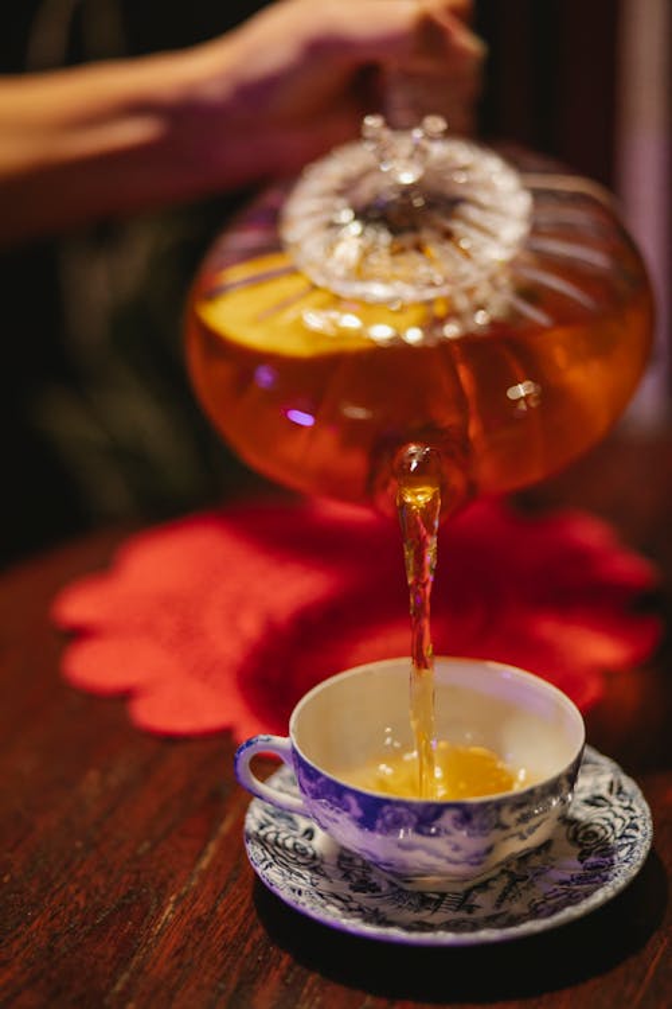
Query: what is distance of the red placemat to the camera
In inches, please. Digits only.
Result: 33.9
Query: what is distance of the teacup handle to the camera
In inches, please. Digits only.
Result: 25.7
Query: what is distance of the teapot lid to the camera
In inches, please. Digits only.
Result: 29.8
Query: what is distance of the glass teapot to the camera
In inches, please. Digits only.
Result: 28.8
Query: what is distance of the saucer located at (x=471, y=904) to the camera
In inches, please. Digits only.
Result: 24.6
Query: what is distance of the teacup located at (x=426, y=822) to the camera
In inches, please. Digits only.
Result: 23.8
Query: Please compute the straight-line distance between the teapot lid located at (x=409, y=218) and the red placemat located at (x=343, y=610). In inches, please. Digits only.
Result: 7.6
